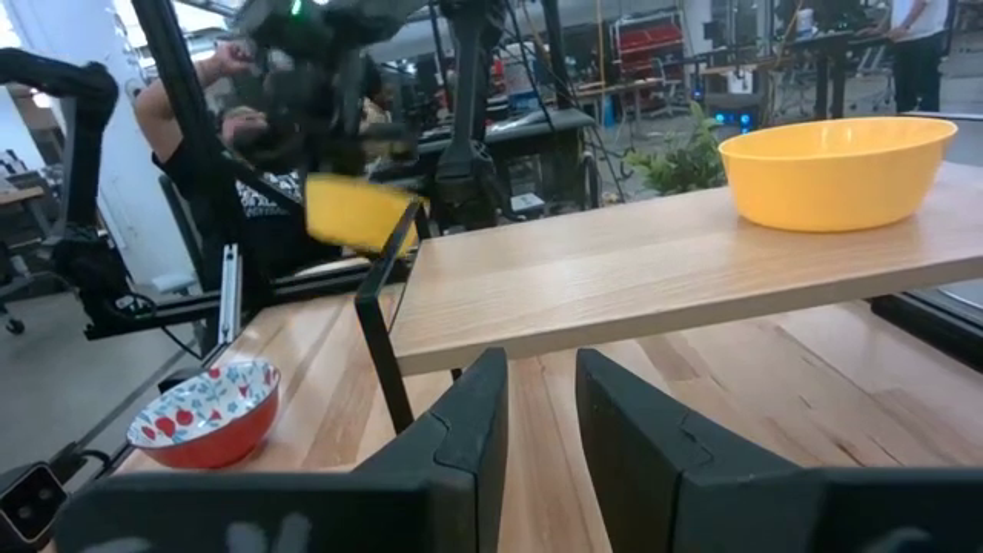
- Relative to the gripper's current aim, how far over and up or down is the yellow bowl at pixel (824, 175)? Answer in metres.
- 0.167 m right and 0.014 m up.
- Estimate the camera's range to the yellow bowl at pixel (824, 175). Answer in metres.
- Close to 0.267 m.
